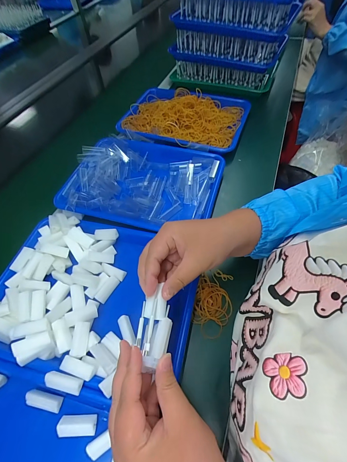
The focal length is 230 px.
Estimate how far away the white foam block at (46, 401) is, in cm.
30.9
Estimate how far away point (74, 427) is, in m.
0.286
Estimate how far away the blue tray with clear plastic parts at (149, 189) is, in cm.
52.4
